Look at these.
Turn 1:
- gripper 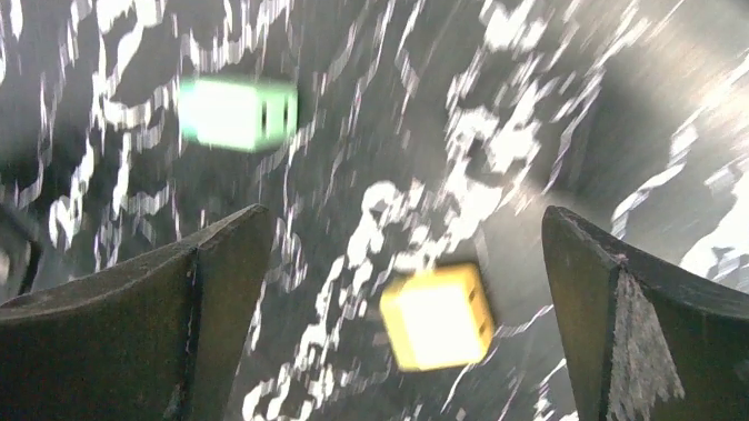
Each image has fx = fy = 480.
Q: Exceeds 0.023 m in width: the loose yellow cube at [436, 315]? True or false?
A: true
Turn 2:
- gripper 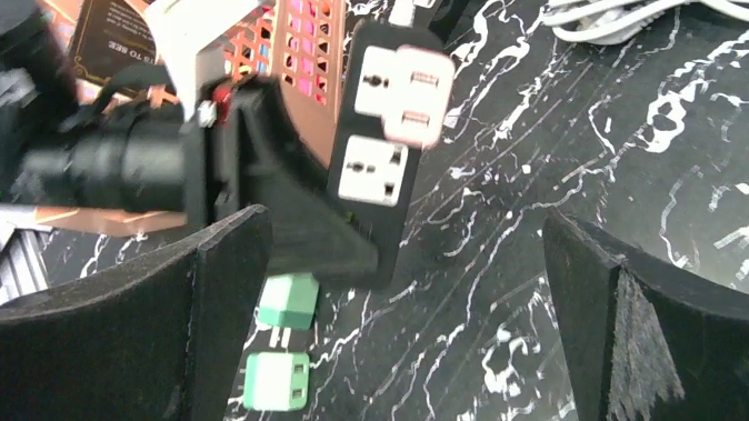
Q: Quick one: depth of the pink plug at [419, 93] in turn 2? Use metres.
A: about 0.222 m
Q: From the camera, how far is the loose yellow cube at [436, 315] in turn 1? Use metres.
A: about 0.228 m
